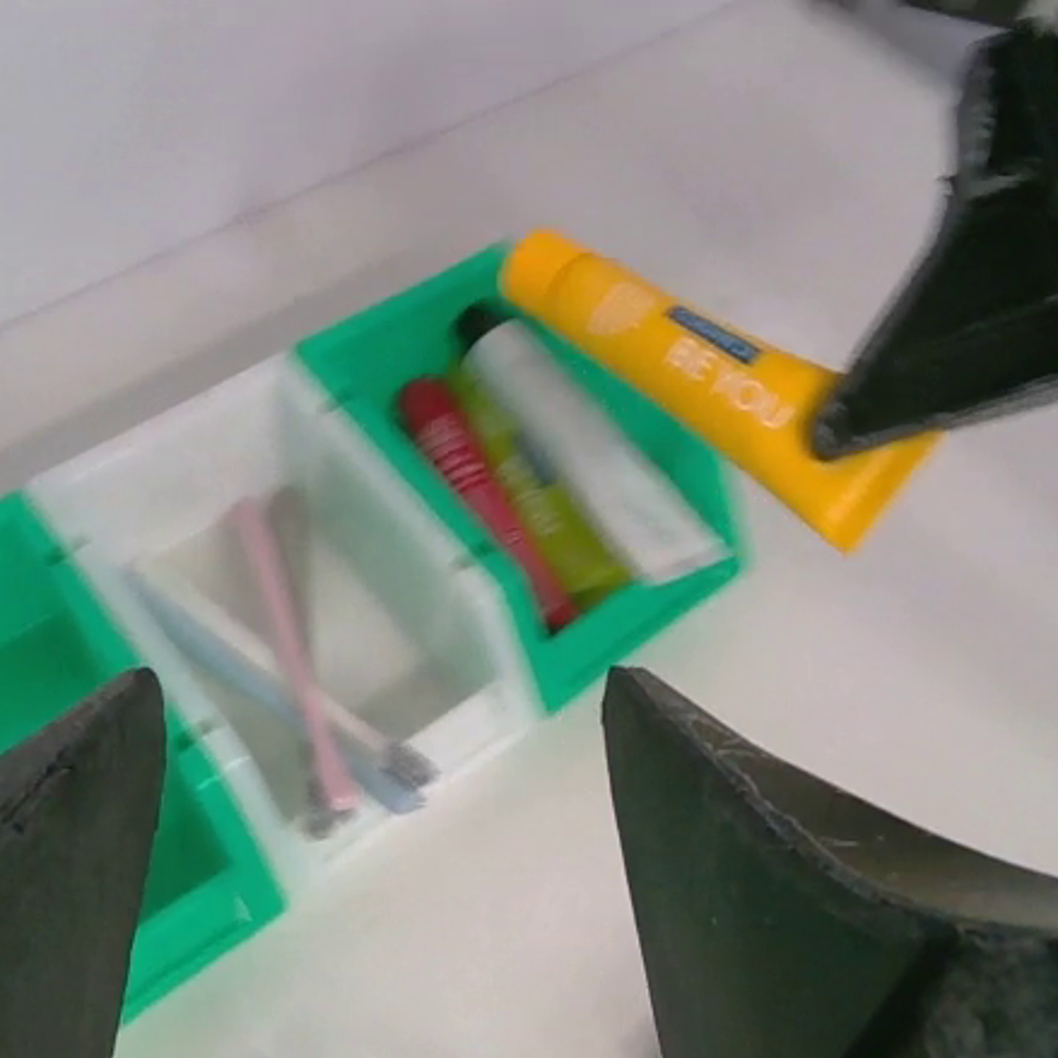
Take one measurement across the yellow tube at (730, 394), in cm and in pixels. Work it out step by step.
Real span: about 14.7 cm
Edge pixels: (507, 256), (892, 494)
Span in the image = sqrt((892 - 507)^2 + (494 - 256)^2) = 453 px
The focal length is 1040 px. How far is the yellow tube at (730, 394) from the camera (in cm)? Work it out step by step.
Depth = focal length * real span / span in the image = 1040 * 14.7 / 453 = 33.7 cm
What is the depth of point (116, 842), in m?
0.122
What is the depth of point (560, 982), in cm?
39.0
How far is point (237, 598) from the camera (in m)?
0.456
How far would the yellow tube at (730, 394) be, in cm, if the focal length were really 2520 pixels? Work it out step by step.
Depth = focal length * real span / span in the image = 2520 * 14.7 / 453 = 81.8 cm
